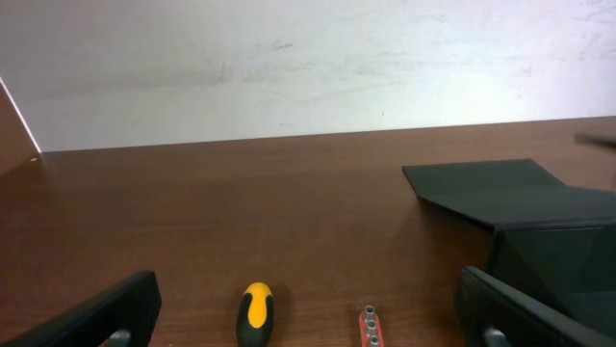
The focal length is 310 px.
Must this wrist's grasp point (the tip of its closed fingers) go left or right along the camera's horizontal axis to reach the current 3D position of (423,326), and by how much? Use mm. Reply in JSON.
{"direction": "right", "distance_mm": 98}

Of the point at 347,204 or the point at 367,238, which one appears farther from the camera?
the point at 347,204

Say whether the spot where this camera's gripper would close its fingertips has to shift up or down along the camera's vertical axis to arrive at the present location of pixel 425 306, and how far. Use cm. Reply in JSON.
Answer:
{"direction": "down", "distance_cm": 8.4}

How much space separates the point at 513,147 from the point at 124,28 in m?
0.688

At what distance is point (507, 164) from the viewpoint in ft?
1.595

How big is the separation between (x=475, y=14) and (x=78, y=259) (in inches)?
26.78

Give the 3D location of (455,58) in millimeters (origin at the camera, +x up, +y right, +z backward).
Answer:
(210, 266, -561)

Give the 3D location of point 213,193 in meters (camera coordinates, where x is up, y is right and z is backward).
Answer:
(-0.027, -0.140, -0.458)

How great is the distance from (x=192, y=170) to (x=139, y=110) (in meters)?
0.176

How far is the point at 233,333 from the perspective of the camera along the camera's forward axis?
0.265 metres

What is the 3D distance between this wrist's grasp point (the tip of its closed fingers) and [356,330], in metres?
0.198

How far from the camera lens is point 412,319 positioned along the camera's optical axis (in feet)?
0.879

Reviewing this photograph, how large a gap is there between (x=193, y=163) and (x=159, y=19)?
24.2 cm

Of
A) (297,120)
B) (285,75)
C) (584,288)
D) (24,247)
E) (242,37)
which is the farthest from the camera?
(297,120)

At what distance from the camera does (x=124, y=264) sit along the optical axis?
0.340 metres

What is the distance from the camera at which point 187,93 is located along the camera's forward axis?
570mm

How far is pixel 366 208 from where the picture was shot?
40.7 centimetres

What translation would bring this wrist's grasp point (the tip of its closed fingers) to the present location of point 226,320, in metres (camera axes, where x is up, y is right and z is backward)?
(-0.095, -0.072, -0.180)

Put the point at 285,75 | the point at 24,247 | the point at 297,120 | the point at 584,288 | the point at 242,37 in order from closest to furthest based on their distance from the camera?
the point at 584,288 → the point at 24,247 → the point at 242,37 → the point at 285,75 → the point at 297,120

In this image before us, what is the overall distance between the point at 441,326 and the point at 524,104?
0.536m

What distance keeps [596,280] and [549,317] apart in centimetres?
29.0

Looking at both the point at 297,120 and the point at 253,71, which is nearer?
the point at 253,71

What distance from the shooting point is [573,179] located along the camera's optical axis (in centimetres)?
44.1

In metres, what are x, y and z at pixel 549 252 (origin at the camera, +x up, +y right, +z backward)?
(-0.062, 0.193, -0.248)

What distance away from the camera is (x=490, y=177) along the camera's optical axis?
45.6 centimetres

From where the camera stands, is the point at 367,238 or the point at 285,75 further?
the point at 285,75

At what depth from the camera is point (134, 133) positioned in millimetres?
602
